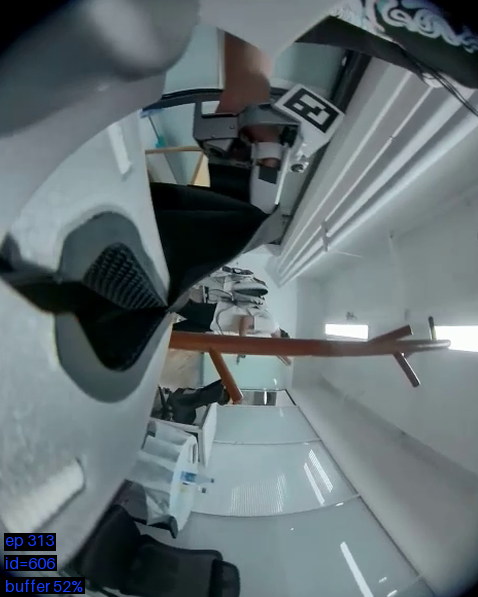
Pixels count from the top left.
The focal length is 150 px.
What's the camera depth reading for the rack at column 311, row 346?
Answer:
Around 0.25 m.
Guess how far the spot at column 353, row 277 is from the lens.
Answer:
Around 2.79 m.
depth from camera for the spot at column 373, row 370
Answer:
Around 2.04 m.
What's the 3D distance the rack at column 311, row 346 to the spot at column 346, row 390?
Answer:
Around 3.83 m.
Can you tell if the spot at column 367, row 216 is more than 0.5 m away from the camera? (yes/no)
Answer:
Yes.
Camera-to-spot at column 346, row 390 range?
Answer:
Around 2.67 m.
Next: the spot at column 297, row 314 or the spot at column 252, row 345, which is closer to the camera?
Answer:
The spot at column 252, row 345.
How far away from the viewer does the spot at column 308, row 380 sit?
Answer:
Around 3.85 m.
